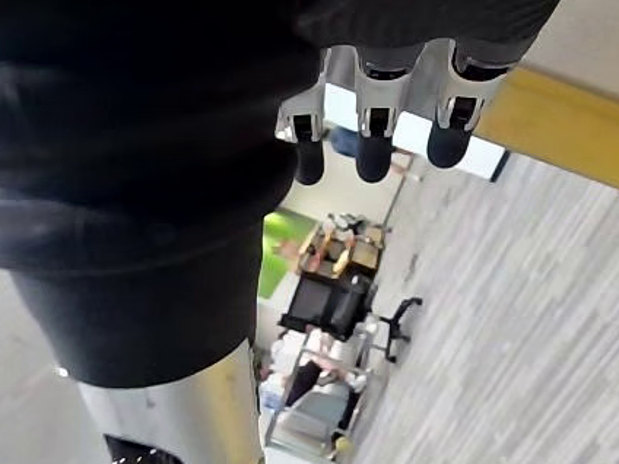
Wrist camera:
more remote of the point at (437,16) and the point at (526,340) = the point at (526,340)
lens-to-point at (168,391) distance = 7 cm
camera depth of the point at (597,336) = 110 cm
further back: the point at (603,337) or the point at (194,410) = the point at (603,337)
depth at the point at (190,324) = 6 cm
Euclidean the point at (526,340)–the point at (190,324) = 159 cm
